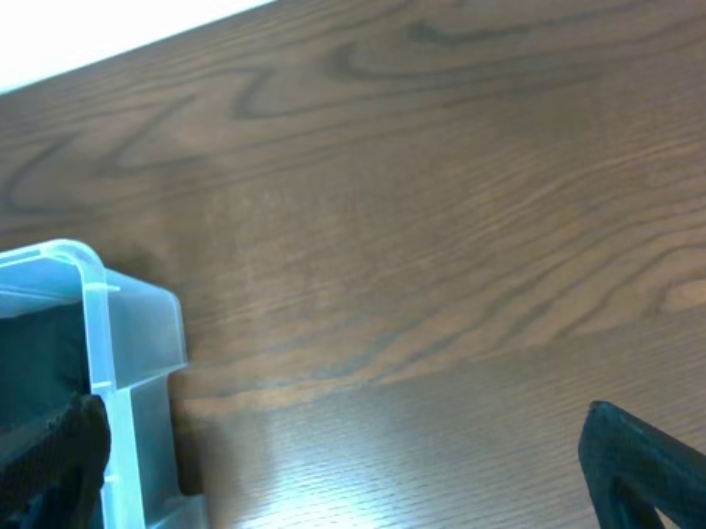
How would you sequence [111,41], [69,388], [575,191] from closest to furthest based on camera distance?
[69,388] < [575,191] < [111,41]

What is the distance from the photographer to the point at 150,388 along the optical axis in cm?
35.5

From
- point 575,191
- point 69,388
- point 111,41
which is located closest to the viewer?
point 69,388

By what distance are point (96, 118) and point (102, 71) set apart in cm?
4.6

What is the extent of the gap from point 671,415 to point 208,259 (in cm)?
37.5

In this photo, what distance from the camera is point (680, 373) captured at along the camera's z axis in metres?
0.347

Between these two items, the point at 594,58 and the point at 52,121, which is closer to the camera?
the point at 594,58

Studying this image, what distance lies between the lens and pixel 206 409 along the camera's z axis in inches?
15.26

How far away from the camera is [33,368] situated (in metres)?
0.354

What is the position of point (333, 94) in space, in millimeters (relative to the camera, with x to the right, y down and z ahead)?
(-17, -146, 409)

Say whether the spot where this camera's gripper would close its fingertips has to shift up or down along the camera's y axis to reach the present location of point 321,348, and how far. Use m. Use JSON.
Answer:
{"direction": "down", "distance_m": 0.033}

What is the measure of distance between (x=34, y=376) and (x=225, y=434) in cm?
15.0

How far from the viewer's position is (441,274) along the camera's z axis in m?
0.378

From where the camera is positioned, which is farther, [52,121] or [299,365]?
[52,121]

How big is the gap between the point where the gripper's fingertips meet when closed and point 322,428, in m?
0.295

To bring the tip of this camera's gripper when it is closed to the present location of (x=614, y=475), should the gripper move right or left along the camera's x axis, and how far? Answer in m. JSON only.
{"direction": "right", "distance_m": 0.047}

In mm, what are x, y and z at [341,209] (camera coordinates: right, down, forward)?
(-9, -46, 395)

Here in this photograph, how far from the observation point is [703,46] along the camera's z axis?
37.5 centimetres

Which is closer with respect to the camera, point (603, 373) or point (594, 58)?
point (603, 373)

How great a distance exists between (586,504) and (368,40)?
40.3cm

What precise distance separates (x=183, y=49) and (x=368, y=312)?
294mm

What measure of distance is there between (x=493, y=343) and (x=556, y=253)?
0.085m

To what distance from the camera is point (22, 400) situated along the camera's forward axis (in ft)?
1.159

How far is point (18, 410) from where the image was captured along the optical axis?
1.158 feet

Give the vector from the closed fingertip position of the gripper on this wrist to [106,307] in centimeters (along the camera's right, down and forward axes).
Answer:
(-13.7, -1.0, 17.1)

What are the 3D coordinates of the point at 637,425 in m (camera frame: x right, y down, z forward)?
(0.048, 0.027, 0.081)

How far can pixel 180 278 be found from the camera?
405 millimetres
